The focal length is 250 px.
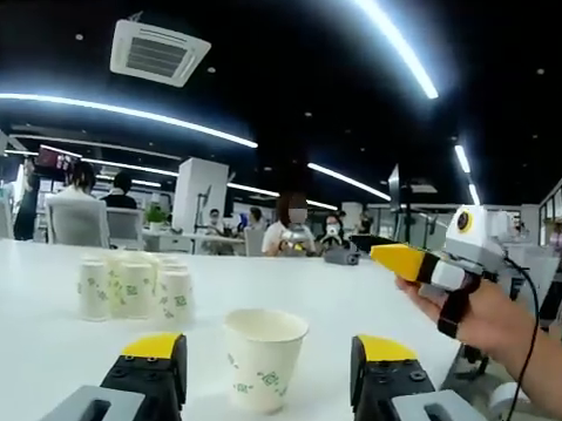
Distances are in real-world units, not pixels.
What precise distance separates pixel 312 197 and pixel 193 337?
527.6 centimetres

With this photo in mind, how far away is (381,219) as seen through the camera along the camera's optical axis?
5097mm

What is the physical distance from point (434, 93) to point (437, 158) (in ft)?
7.341

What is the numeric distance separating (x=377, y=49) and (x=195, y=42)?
1.799 meters

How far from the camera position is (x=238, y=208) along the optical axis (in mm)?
5414

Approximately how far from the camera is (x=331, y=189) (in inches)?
218.64

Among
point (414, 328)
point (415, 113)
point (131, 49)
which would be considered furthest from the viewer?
point (415, 113)

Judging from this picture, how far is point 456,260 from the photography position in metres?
0.219

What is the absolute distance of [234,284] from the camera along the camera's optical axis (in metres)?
0.687

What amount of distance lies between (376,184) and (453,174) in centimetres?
191.4

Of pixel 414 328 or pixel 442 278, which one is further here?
pixel 414 328

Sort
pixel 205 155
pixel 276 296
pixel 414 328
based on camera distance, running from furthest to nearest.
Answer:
pixel 205 155
pixel 276 296
pixel 414 328

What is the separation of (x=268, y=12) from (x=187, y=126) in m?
2.504

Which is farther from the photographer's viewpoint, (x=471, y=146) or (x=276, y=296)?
(x=471, y=146)

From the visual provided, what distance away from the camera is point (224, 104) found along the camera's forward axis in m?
3.433

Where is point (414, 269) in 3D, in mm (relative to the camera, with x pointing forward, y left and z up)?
(185, -114, -48)

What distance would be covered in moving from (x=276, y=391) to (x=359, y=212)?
554.7 centimetres

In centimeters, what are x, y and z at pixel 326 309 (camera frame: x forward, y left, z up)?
(52.9, -10.6, -22.4)

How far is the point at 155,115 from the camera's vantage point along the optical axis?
135.12 inches

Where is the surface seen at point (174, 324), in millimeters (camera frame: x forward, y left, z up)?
(320, 160, -169)

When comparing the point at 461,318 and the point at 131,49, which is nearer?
the point at 461,318

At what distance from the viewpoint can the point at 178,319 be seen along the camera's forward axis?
32.4cm

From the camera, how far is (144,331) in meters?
0.287
